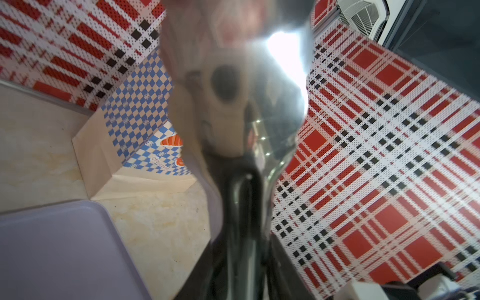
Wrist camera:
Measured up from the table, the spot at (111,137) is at 10 cm.
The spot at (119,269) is 0 cm above the table.
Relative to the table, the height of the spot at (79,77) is 5 cm.
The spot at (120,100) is 15 cm above the table.
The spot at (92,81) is 6 cm above the table.
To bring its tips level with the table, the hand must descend 28 cm.
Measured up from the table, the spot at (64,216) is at 0 cm.
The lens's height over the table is 33 cm.
